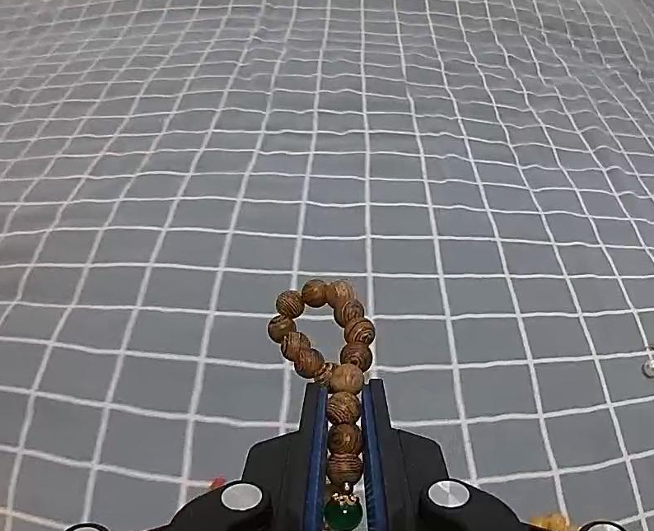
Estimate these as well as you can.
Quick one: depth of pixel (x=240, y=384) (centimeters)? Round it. 28
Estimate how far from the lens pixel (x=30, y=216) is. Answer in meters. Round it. 0.38
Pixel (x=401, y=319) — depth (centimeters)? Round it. 32
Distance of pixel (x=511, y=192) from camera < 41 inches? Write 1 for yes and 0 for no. 1
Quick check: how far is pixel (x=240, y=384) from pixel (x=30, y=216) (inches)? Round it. 10
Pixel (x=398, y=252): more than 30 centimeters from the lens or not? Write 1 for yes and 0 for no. 1
